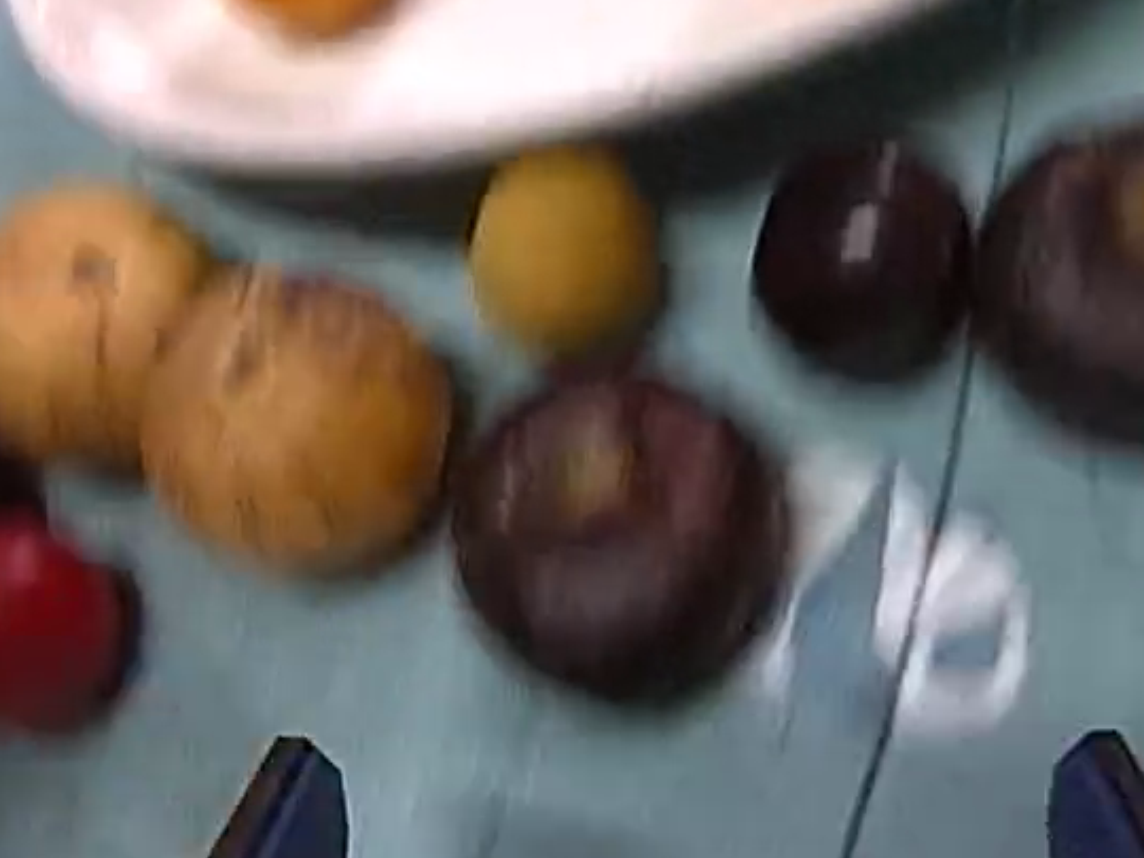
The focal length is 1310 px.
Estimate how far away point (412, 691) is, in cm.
16.4
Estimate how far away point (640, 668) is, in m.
0.144
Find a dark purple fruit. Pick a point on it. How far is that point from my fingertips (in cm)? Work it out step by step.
Where the fingertips would meet: pixel (717, 786), depth: about 12.9 cm
Dark purple fruit: pixel (619, 528), depth: about 14.7 cm
Forward = object depth - fingertip depth = 14.7 - 12.9 = 1.8 cm
Right of the fingertips: about -1.1 cm
Down from the fingertips: about -2.5 cm
Straight-line distance = sqrt(forward^2 + right^2 + down^2) = sqrt(1.8^2 + (-1.1)^2 + (-2.5)^2) = 3.3 cm
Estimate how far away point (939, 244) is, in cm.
15.2
